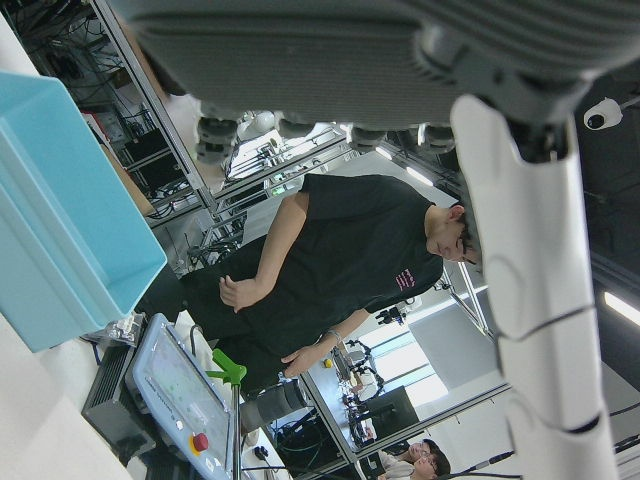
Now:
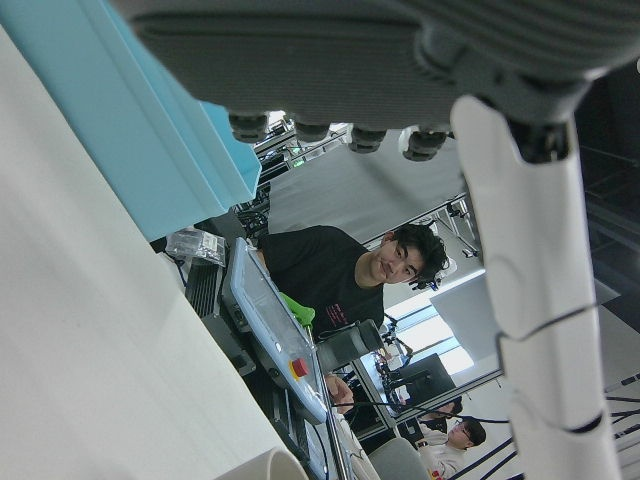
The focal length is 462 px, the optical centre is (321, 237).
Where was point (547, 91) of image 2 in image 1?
on the gripper
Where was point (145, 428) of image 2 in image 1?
out of view
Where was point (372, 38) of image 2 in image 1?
on the gripper
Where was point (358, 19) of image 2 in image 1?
on the gripper
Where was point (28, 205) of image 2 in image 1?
out of view
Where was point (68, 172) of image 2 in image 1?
out of view
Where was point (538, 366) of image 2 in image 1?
on the gripper
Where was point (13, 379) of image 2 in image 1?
out of view
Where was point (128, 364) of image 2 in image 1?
out of view
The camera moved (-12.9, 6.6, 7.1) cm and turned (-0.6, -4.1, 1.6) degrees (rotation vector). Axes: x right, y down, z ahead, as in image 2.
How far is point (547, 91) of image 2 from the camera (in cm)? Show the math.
Match in image 1: it moves with the camera, so can't triangulate
Depth by eye ≈ 6.6 cm
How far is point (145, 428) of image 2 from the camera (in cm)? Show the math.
Match in image 1: out of view, so can't triangulate
Depth by eye ≈ 28.3 cm
